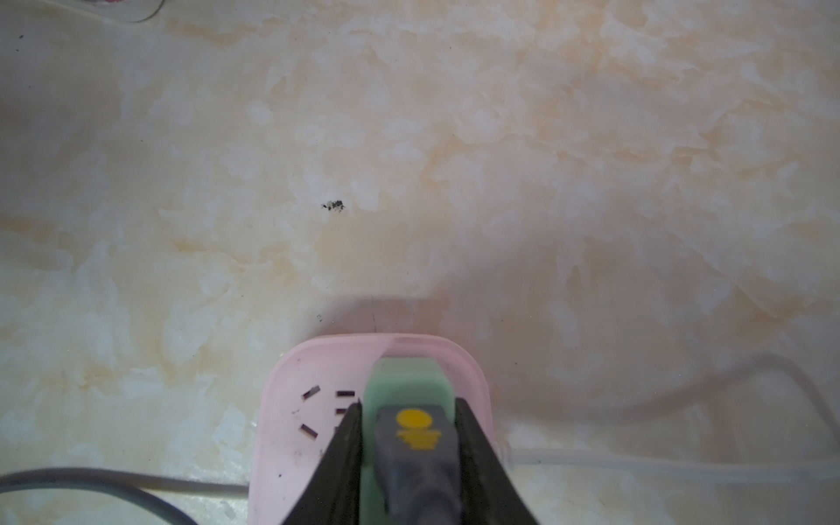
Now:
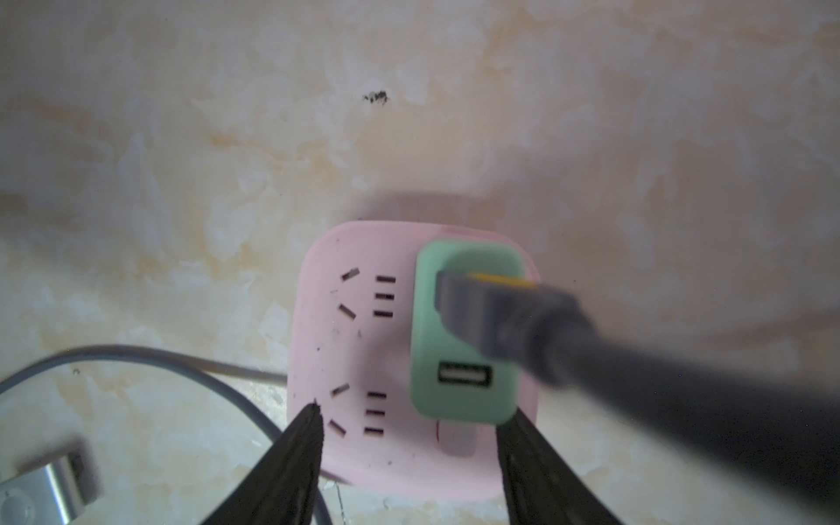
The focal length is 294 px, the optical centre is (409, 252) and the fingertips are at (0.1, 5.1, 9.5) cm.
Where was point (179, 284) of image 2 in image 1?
[129, 393]
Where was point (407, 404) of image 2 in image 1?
out of view
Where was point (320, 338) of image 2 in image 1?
[282, 463]
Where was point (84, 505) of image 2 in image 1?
out of view
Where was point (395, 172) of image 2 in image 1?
[351, 270]
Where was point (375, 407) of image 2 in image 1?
out of view
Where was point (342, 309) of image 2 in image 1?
[304, 429]
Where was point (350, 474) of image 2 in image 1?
out of view
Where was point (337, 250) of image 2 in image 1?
[298, 369]
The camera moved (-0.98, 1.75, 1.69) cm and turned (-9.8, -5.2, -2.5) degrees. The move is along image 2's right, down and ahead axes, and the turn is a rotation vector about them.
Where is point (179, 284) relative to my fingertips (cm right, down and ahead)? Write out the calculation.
Same point in image 1: (129, 393)
Lens distortion: small, but non-square pixels can throw off triangulation
Depth ≈ 15.0 cm
Right of the camera = (x - centre x) × depth / focal length = (179 - 409) × 15.0 / 294 = -11.7 cm
Down from the camera = (y - centre y) × depth / focal length = (284 - 252) × 15.0 / 294 = 1.6 cm
From the fingertips = (right, down, depth) - fingertips = (-11.7, 1.6, 15.0) - (0.1, 5.1, 9.5) = (-11.8, -3.5, 5.5) cm
Between the fingers? no
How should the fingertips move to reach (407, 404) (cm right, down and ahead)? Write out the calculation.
Same point in image 1: out of view, so can't triangulate
Depth ≈ 11.1 cm
Right of the camera ≈ -0.1 cm
Down from the camera ≈ 5.4 cm
From the fingertips = (right, down, depth) - fingertips = (-0.1, 5.4, 11.1) - (0.1, 5.1, 9.5) = (-0.2, 0.3, 1.6) cm
Between the fingers? maybe
